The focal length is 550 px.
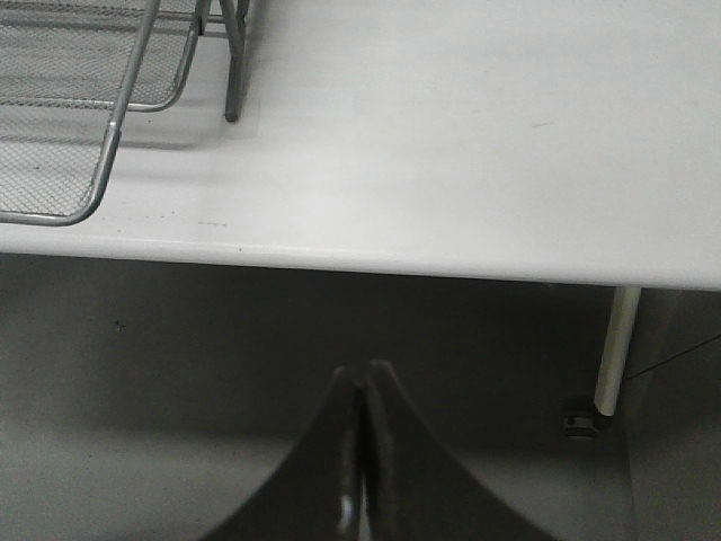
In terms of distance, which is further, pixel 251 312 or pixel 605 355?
pixel 251 312

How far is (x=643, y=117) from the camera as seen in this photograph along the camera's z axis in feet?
1.446

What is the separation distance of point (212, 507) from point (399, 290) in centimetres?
53.3

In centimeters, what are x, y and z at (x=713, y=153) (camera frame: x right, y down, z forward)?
(27.2, -7.9, 42.7)

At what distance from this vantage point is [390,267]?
396mm

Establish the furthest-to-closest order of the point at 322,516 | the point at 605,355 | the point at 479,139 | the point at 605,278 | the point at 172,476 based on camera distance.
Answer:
the point at 172,476 > the point at 605,355 > the point at 479,139 > the point at 605,278 > the point at 322,516

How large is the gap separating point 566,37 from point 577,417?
2.504 feet

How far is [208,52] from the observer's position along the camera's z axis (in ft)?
1.543

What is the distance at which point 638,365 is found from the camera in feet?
2.998

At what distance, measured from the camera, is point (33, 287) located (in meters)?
1.171

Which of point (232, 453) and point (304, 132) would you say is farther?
point (232, 453)

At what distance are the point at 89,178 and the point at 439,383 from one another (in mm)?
806

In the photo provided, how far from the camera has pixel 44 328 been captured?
113.7 centimetres

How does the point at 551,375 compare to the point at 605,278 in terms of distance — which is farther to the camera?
the point at 551,375

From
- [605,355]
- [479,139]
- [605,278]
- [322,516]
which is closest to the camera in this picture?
[322,516]

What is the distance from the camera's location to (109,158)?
0.965 feet

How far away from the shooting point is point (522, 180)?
418 mm

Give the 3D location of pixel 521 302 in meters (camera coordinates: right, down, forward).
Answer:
(0.335, 0.092, 1.134)

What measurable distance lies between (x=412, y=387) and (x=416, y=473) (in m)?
1.029

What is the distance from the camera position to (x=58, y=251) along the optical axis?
1.324 feet

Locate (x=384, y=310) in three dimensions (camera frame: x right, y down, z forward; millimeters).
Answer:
(57, 108, 1131)

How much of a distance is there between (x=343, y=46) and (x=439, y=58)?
0.270 feet

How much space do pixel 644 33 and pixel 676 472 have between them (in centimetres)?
61.3
